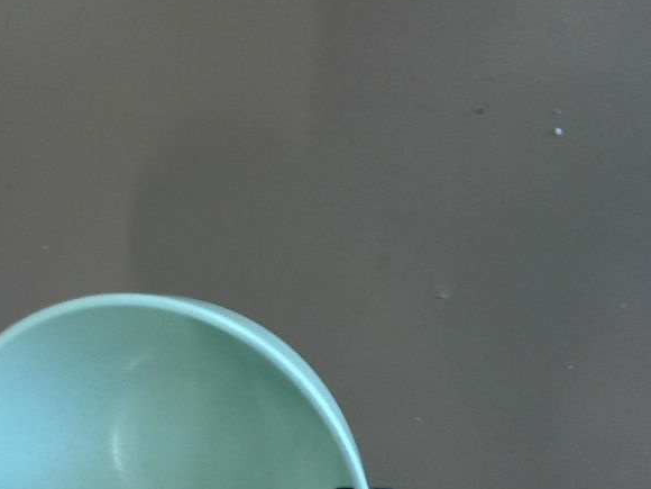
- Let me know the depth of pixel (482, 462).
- About 10.1 inches
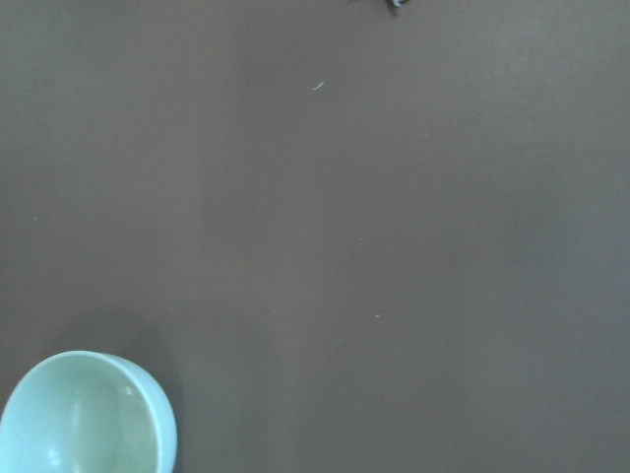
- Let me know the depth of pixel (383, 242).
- About 13.0 inches
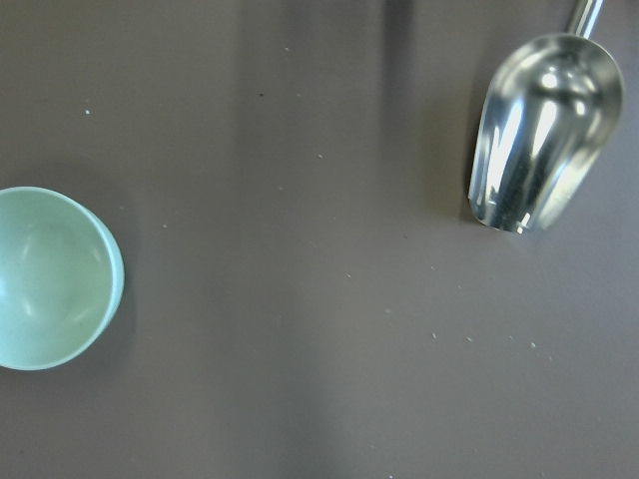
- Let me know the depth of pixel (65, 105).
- About 15.5 inches
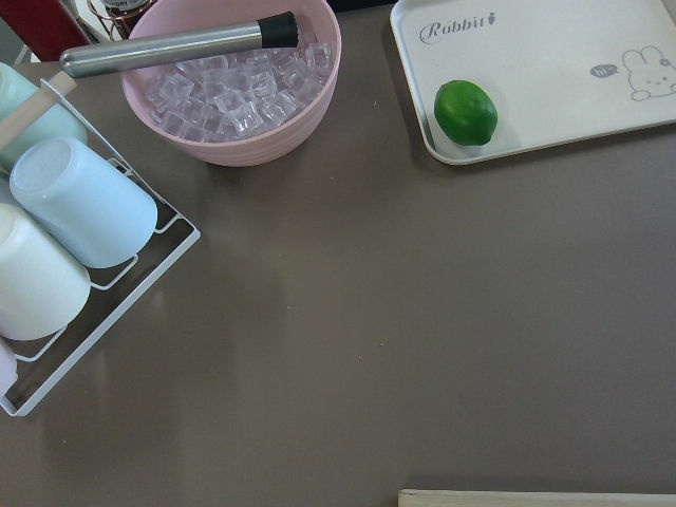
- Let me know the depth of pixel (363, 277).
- About 17.9 inches
